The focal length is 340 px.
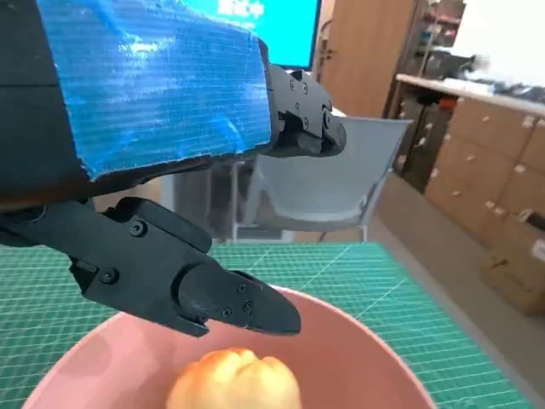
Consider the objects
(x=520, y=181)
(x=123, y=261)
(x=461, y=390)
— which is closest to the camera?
(x=123, y=261)

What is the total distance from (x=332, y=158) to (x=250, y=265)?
0.685 meters

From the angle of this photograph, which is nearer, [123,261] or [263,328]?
[123,261]

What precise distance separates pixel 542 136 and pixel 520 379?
1233 mm

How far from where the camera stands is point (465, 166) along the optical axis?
2214 millimetres

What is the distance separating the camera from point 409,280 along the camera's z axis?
43.9 centimetres

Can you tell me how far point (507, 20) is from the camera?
232.7 centimetres

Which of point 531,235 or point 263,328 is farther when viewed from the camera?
point 531,235

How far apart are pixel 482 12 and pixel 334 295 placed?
309.6cm

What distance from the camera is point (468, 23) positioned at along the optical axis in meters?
2.627

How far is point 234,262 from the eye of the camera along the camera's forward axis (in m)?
0.419

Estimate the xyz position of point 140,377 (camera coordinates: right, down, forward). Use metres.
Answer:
(-0.081, 0.105, 0.203)

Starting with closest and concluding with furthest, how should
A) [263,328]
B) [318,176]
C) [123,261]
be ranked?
[123,261], [263,328], [318,176]

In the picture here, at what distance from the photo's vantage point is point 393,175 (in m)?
3.121

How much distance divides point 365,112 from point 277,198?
2.711m

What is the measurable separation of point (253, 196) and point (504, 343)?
1.210 metres

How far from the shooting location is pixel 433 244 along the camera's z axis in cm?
204.1

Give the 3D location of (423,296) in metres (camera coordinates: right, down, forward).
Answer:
(0.188, 0.111, 0.412)

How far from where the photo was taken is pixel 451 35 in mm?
2762

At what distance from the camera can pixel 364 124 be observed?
964 millimetres

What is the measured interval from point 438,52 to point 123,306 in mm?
3293

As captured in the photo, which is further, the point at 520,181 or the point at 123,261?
the point at 520,181

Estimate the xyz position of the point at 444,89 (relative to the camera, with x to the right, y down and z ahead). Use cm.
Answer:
(130.1, -88.5, 249.8)
